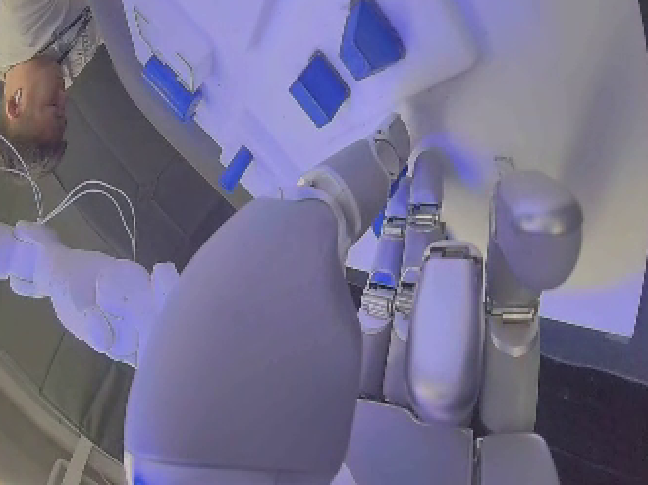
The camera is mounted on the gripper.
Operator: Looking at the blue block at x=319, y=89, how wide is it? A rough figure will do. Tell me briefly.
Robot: The breadth of the blue block at x=319, y=89 is about 2 centimetres.
